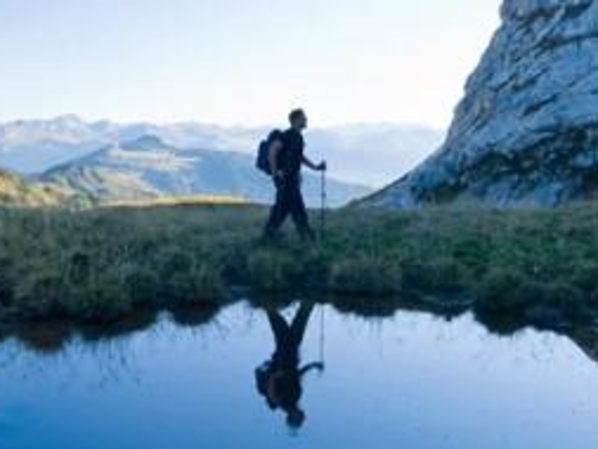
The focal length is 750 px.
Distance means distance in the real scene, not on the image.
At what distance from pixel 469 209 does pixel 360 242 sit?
11.3 meters

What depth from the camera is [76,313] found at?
14220mm

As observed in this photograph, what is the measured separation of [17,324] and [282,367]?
5.14 metres

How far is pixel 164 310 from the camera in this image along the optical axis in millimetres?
15443

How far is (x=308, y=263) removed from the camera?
19.3m

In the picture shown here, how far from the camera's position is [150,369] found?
38.5ft

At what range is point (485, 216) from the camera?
28.0 metres

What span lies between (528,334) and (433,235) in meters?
8.33

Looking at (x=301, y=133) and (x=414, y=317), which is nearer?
(x=414, y=317)

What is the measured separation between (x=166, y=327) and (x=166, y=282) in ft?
6.74

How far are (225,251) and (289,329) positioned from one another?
5387 millimetres

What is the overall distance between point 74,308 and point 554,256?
1191 centimetres

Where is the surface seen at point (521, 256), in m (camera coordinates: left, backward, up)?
(-5.37, -19.74, -0.73)

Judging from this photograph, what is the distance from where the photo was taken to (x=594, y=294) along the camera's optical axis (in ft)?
55.6

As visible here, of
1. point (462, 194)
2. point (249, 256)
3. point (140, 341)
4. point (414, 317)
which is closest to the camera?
point (140, 341)

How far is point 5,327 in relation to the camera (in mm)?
13259

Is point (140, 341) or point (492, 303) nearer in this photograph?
point (140, 341)

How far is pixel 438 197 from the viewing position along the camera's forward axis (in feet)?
262

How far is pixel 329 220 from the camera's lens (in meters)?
26.4

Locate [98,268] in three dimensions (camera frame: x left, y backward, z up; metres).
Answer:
(4.44, -16.12, -0.96)

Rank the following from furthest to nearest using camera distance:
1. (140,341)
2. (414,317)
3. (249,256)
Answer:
(249,256) > (414,317) > (140,341)

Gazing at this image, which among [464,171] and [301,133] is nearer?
[301,133]

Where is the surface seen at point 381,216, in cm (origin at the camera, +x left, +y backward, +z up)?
(-294, -2873, 36)
